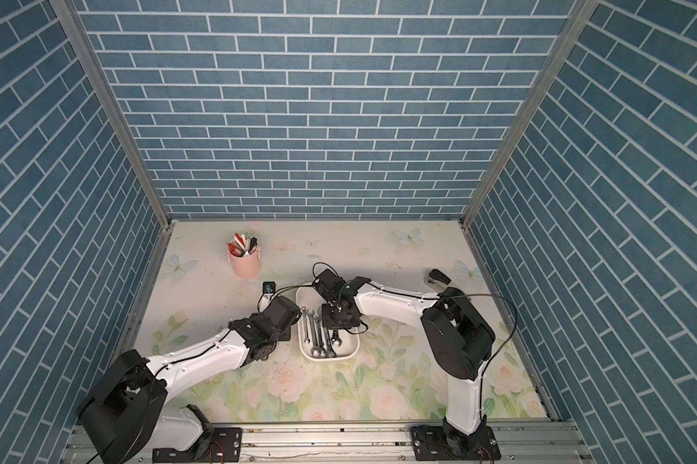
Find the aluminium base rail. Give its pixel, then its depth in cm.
(331, 441), 76.6 cm
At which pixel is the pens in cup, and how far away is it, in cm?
(243, 244), 103.2 cm
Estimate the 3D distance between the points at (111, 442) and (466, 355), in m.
0.53
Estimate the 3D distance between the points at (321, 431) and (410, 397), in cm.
24.7
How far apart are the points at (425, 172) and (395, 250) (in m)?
0.29
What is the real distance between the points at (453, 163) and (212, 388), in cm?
102.9
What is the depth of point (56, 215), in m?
0.72
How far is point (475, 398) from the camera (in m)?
0.58
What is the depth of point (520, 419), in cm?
80.3
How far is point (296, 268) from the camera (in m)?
1.09
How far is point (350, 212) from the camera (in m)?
1.24
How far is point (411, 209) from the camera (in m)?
1.24
